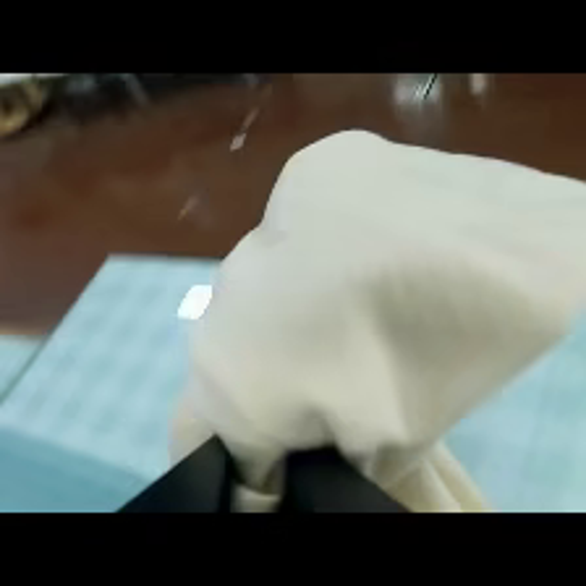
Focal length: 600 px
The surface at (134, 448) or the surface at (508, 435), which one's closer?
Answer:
The surface at (508, 435)
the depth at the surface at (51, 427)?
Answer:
About 815 mm
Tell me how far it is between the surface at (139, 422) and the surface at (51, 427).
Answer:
About 147 mm
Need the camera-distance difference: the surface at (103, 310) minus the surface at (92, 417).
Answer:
About 133 mm
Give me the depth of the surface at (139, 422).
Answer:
About 753 mm
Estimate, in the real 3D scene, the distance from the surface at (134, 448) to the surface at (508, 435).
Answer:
About 424 mm
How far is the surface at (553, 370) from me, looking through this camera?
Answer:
About 600 mm
